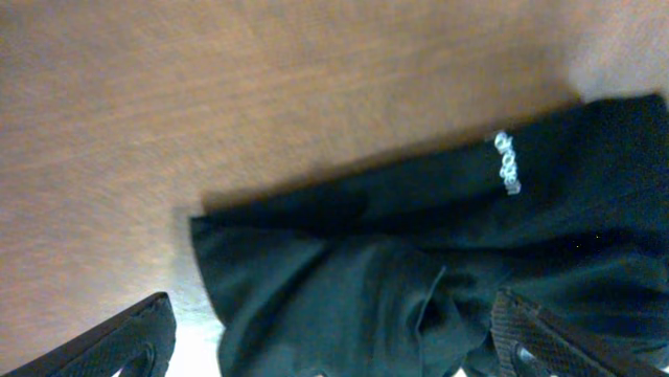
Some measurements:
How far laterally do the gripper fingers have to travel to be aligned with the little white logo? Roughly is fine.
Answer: Right 123 mm
